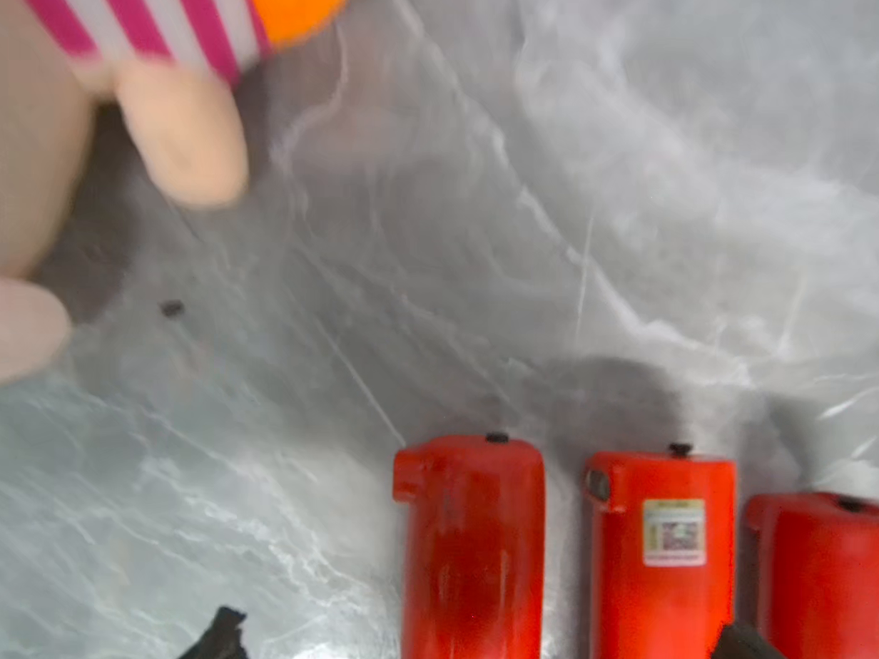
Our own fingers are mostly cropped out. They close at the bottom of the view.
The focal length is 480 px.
For the fingers to line up with the striped doll at (161, 18), the hand should shift 66mm to the left.
In the gripper's own frame, the striped doll at (161, 18)'s up/down displacement from the approach line is 105mm up.
The forward distance from the fingertips along the gripper's axis to the striped doll at (161, 18) is 55mm.
